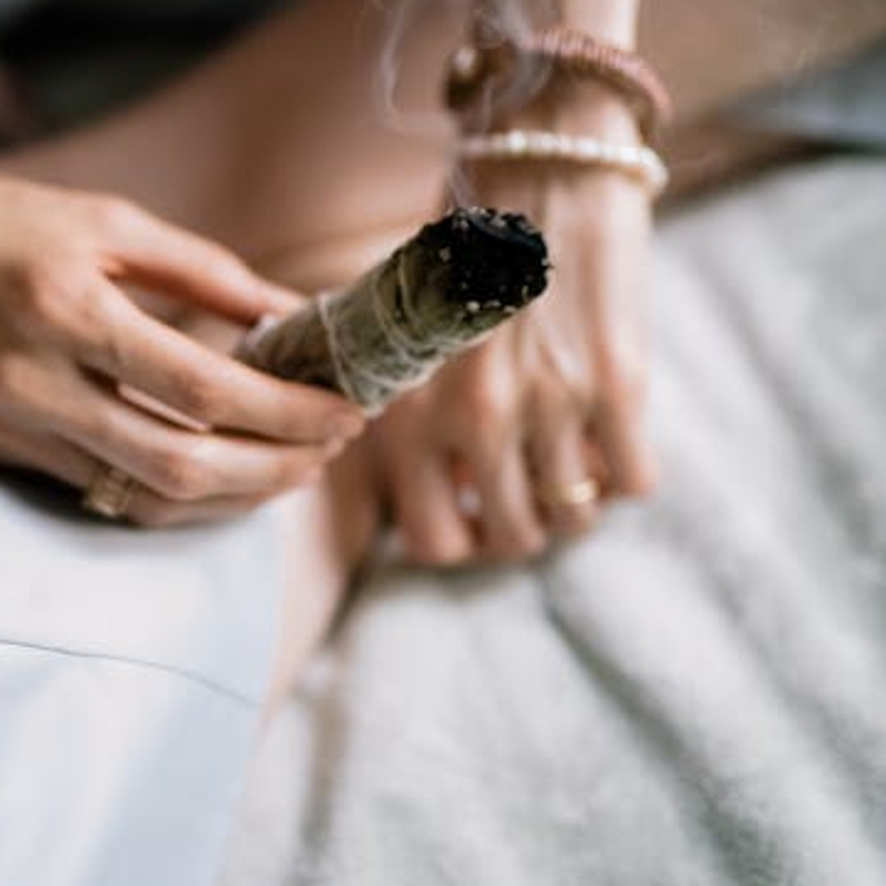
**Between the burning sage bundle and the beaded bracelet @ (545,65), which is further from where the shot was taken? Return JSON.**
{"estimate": "beaded bracelet"}

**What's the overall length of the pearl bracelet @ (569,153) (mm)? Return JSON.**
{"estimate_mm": 64}

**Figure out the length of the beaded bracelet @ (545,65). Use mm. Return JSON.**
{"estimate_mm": 67}

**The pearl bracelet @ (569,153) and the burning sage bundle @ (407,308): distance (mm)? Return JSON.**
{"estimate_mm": 155}

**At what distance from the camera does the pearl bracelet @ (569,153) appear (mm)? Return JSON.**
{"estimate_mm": 618}

